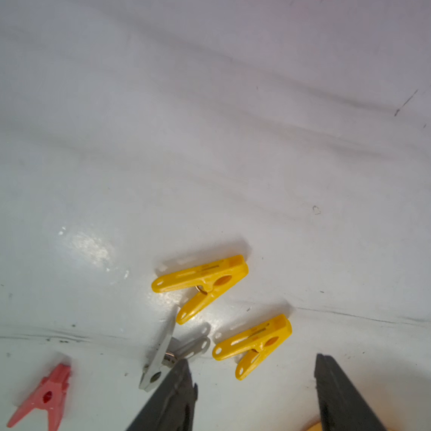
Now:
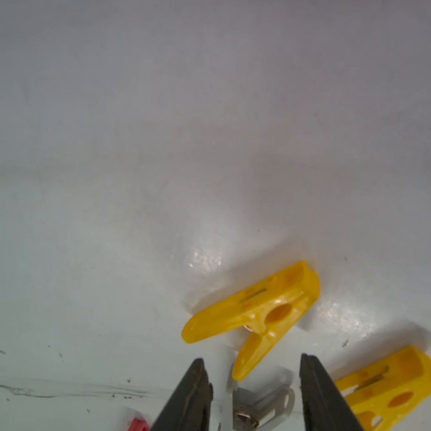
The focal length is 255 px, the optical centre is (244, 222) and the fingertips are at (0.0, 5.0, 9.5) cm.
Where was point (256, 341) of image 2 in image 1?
[200, 298]
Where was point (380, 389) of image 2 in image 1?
[262, 335]
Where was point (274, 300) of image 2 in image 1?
[223, 272]
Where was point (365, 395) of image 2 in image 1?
[253, 338]
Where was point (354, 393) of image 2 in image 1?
[248, 338]
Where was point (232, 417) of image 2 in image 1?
[162, 355]
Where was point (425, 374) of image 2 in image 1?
[286, 326]
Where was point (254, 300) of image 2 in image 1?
[209, 270]
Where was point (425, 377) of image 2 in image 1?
[285, 327]
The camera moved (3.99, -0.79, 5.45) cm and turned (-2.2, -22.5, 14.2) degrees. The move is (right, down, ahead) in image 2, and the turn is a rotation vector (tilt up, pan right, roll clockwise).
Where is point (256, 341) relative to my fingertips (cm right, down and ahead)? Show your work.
In image 1: (200, 298)
Lens distortion: small
Corrected for the turn = (200, 298) rotated by (2.2, 22.5, -14.2) degrees = (320, 285)
Shift in x = 320 - 256 = 64 px
Pixels from centre = 320 - 244 = 76 px
Depth = (focal length * move right - pixels from centre * move ahead) / shift = (255 * 3.99 - 76 * 5.45) / 64 = (1017.45 - 414.2) / 64 = 603.25 / 64 = 9.4 cm
Right of the camera ≈ 0.5 cm
Down from the camera ≈ 4.2 cm
From the fingertips = (right, down, depth) - fingertips = (0.5, 4.2, 9.4) - (0.0, 5.0, 9.5) = (0.5, -0.8, -0.1) cm
Between the fingers? yes
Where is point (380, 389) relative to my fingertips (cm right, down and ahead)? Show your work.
In image 1: (262, 335)
Lens distortion: small
Corrected for the turn = (262, 335) rotated by (2.2, 22.5, -14.2) degrees = (400, 316)
Shift in y = 316 - 389 = -73 px
Pixels from centre = 316 - 222 = 94 px
Depth = (focal length * move down - pixels from centre * move ahead) / shift = (255 * (-0.79) - 94 * 5.45) / (-73) = (-201.45 - 512.3) / (-73) = -713.75 / (-73) = 9.8 cm
Right of the camera ≈ 5.2 cm
Down from the camera ≈ 6.0 cm
From the fingertips = (right, down, depth) - fingertips = (5.2, 6.0, 9.8) - (0.0, 5.0, 9.5) = (5.2, 1.0, 0.3) cm
Between the fingers? no
